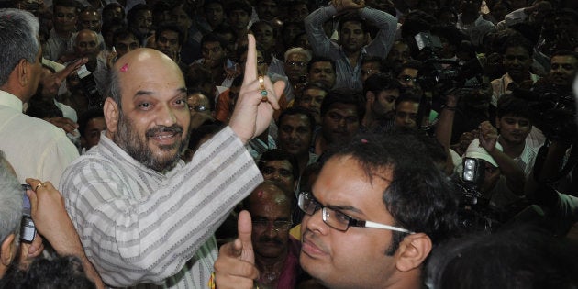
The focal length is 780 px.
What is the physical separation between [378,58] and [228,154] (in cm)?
541

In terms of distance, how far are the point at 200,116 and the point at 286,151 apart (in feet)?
2.79

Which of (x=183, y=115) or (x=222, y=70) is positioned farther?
(x=222, y=70)

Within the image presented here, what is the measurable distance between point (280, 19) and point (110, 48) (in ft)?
7.63

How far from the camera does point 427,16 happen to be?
26.3ft

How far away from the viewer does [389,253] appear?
1899mm

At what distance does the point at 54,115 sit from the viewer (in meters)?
5.29

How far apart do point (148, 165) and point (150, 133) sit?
0.10 meters

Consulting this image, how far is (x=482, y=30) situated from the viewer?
388 inches

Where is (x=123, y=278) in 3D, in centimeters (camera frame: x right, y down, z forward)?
(-42, 34, 196)

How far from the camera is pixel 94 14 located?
840cm

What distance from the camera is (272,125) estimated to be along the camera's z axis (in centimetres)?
639

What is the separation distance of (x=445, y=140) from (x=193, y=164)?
2701 millimetres

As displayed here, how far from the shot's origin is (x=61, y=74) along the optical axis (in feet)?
15.6

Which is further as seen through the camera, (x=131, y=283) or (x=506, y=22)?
(x=506, y=22)

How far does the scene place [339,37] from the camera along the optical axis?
7.41 metres

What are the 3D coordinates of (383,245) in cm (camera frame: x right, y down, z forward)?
(23, 24, 189)

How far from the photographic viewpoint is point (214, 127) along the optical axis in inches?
196

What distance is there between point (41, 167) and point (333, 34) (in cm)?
629

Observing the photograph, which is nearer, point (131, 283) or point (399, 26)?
point (131, 283)

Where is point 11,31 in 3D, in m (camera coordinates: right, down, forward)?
(-1.05, -0.43, 2.95)

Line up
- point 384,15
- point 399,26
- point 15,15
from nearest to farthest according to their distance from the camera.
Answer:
point 15,15, point 384,15, point 399,26

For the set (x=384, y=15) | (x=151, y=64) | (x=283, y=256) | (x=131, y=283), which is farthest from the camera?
(x=384, y=15)
